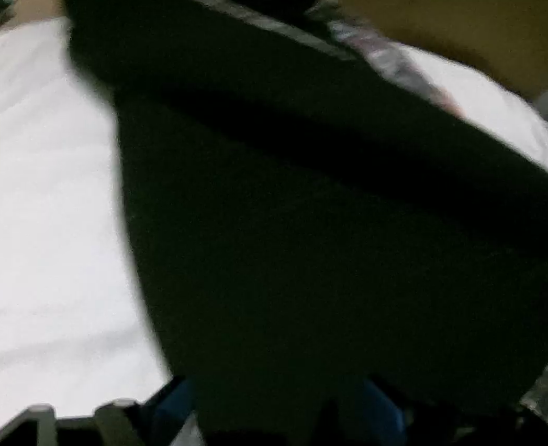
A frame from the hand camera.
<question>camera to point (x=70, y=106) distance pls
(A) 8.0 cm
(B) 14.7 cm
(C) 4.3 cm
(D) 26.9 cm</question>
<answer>(D)</answer>
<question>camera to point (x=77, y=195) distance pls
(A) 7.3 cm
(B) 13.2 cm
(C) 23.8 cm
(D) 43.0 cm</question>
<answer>(C)</answer>
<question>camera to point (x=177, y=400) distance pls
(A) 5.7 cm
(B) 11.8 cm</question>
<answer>(B)</answer>
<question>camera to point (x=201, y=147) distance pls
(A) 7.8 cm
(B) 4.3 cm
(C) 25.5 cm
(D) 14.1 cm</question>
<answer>(C)</answer>
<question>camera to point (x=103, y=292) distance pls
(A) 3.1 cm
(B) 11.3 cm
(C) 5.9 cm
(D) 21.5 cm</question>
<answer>(D)</answer>
